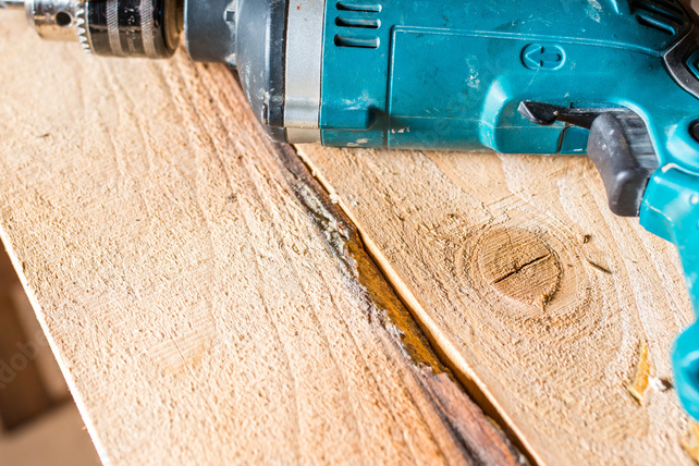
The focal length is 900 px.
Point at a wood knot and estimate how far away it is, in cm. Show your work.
Location: (520, 267)
Endpoints: (485, 236), (555, 296)
Apparent span = sqrt((555 - 485)^2 + (296 - 236)^2) = 92 px
True span: about 3.6 cm
Distance from the camera = focal length * true span / apparent span = 900 * 3.6 / 92 = 35.2 cm
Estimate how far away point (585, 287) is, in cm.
34.6
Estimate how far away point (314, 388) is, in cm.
32.1
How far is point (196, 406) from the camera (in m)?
0.318
